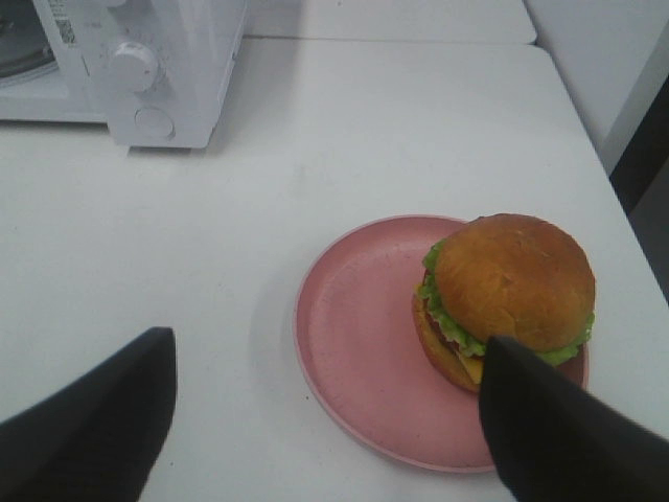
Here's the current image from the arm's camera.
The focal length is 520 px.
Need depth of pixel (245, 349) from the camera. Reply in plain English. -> From the lens, pixel (245, 349) is about 38.5 centimeters away.
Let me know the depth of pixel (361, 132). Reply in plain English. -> The z-distance from the camera to pixel (361, 132) is 56.0 centimeters.
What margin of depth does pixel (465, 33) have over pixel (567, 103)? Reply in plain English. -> Pixel (465, 33) sits deeper in the scene than pixel (567, 103), by 10.2 centimeters.
